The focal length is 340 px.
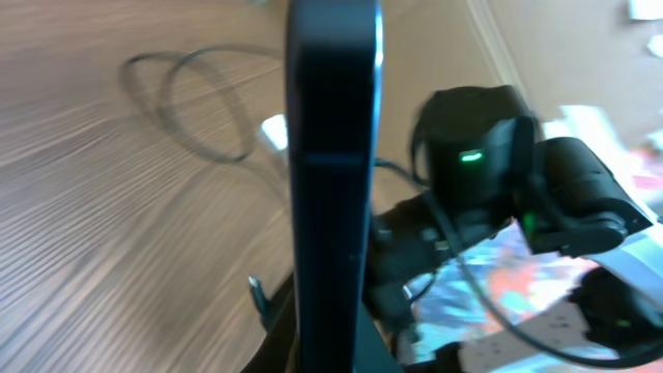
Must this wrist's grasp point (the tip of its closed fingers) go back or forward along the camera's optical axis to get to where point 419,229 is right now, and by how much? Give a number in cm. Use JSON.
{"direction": "forward", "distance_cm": 14.8}

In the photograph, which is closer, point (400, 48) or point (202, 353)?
point (202, 353)

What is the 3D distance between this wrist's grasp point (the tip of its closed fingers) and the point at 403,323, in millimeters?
156

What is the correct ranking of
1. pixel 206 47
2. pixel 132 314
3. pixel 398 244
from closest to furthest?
pixel 398 244 < pixel 132 314 < pixel 206 47

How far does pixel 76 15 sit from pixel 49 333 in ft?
1.147

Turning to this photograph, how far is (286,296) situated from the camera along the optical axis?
0.243 m

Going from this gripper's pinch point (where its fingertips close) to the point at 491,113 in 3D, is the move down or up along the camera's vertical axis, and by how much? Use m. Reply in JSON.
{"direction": "up", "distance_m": 0.078}

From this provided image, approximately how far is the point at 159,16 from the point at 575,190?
57.6 centimetres

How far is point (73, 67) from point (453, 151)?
399mm

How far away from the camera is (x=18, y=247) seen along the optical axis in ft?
0.850

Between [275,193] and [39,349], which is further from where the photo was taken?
[275,193]

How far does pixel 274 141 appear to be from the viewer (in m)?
0.621

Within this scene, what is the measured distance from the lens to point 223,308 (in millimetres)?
389

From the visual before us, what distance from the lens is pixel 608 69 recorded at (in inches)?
31.23

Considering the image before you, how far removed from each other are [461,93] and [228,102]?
43.8 centimetres

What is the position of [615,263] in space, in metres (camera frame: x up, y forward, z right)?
(-0.066, 0.288, 0.245)

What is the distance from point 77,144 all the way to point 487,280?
45.87 inches

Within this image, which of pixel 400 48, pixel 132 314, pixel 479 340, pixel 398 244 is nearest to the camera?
pixel 398 244

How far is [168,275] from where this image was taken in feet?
1.150

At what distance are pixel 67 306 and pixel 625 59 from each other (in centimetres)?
110.4

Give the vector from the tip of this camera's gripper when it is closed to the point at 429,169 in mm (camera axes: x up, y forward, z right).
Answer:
(46, 136, 67)

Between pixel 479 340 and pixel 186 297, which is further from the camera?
pixel 479 340

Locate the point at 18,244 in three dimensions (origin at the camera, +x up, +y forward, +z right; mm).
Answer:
(-44, 260, -245)

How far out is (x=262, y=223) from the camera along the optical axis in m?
0.509

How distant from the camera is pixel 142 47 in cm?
45.3

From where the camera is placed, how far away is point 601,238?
0.229 m

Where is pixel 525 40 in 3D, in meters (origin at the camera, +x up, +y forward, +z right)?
(0.352, 0.803, 0.465)
